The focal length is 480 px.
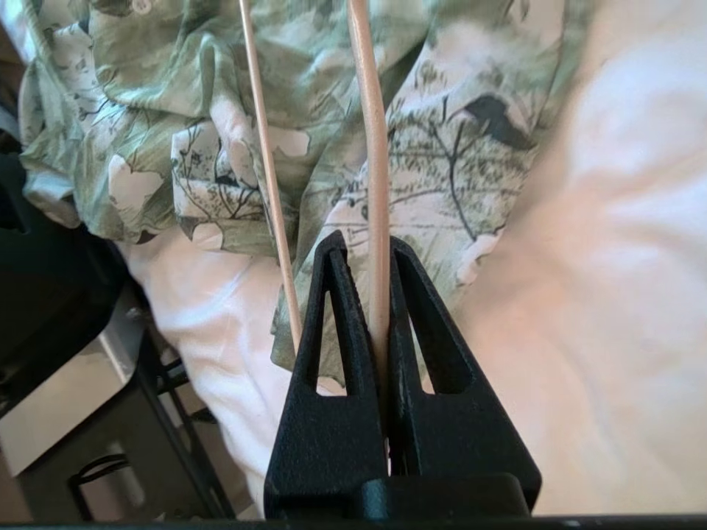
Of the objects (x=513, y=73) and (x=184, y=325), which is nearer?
(x=513, y=73)

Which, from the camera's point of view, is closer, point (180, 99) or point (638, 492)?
point (638, 492)

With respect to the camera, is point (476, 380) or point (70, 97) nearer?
point (476, 380)

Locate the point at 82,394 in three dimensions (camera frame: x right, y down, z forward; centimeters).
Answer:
(-22.5, 10.7, 37.9)

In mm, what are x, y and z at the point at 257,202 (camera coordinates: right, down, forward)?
(-57, -37, 277)

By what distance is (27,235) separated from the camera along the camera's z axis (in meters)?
0.376

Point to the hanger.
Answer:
(373,147)

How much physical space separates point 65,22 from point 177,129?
16.4 centimetres

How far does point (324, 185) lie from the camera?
0.890 feet

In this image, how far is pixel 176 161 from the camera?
0.927 feet

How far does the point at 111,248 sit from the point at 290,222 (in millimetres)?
273

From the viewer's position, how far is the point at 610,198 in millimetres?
216

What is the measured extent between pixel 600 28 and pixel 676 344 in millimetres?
142

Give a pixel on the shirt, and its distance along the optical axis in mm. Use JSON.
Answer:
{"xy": [187, 112], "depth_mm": 294}

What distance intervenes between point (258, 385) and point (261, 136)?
16.4 centimetres

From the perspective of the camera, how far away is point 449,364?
94mm

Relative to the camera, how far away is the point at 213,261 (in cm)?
33.1

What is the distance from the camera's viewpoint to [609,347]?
0.728 ft

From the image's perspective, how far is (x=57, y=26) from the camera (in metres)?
0.366
